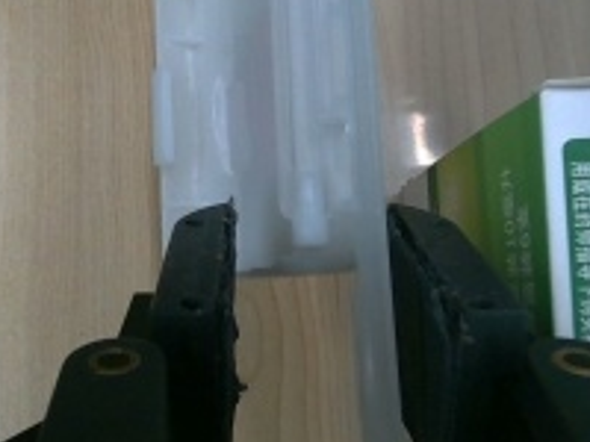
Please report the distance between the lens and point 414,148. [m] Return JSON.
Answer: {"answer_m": 0.184}
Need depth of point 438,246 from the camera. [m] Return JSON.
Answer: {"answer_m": 0.086}
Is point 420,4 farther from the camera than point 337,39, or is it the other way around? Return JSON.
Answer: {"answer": "point 420,4"}
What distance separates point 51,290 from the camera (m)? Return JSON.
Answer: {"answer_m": 0.178}
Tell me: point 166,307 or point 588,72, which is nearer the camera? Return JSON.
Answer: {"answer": "point 166,307"}
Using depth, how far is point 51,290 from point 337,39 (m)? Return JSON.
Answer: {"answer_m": 0.133}
